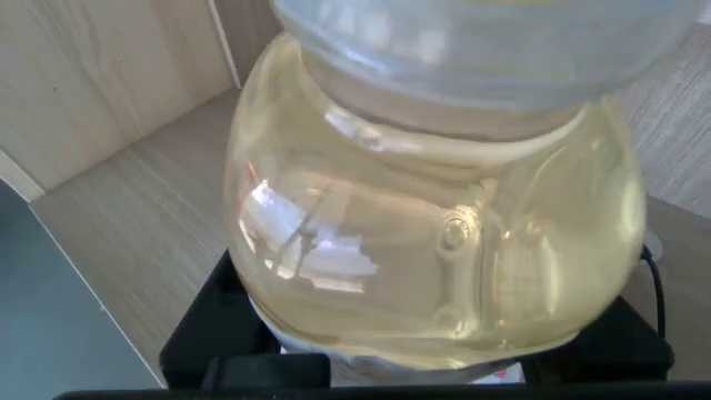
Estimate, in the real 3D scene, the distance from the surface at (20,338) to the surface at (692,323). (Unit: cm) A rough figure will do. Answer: Roughly 157 cm.
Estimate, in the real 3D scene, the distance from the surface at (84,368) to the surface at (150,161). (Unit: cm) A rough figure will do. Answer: Roughly 87 cm.
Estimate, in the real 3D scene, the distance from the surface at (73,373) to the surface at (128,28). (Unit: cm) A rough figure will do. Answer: Roughly 104 cm.
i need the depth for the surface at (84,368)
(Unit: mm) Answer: Roughly 1021 mm.
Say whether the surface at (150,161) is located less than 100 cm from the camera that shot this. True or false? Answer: True.
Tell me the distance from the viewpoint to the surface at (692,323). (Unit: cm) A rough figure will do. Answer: Roughly 32 cm.
